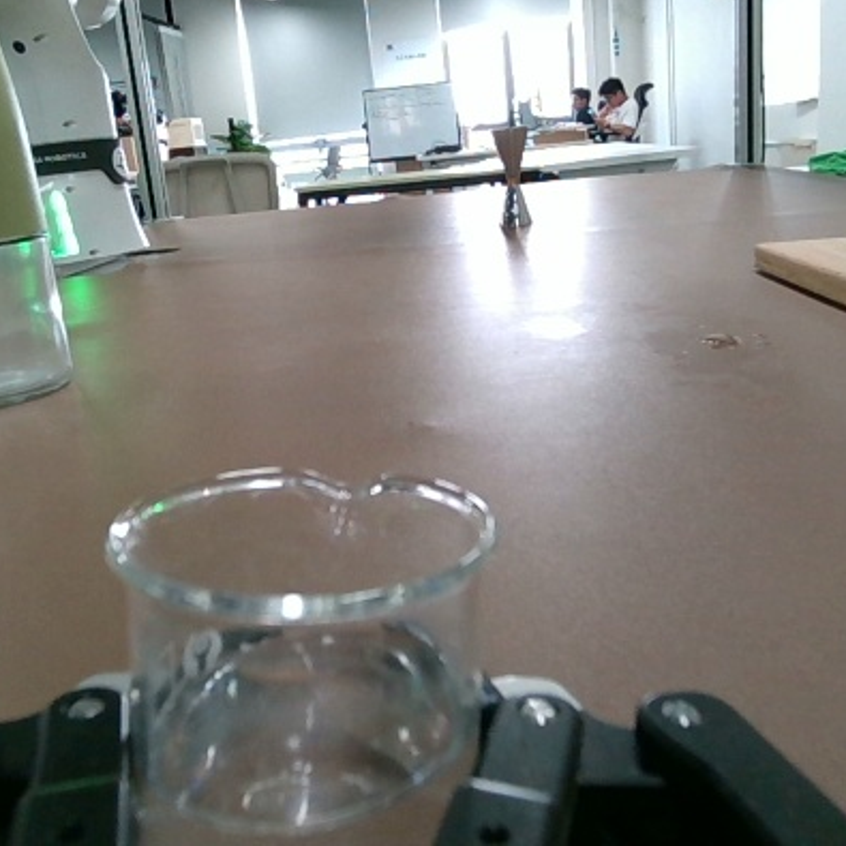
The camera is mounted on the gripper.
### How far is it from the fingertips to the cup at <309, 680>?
About 0.030 metres.

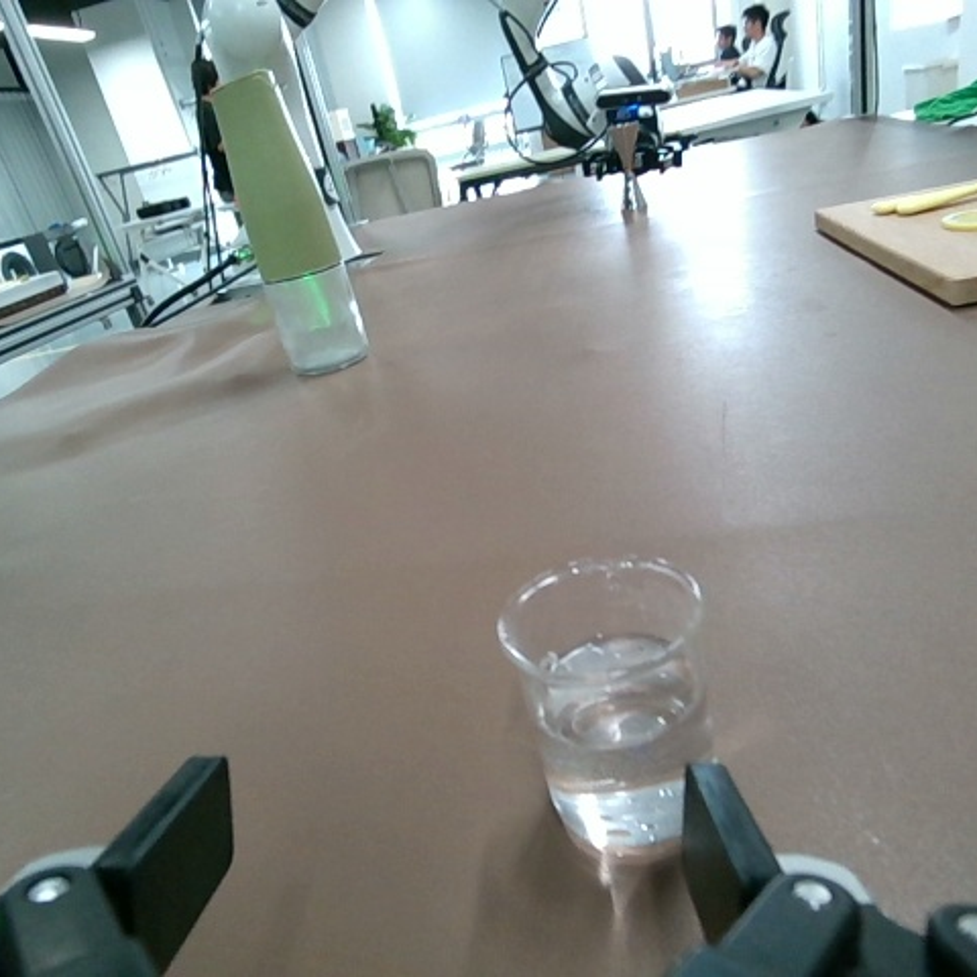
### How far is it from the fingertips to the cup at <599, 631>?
About 0.108 metres.

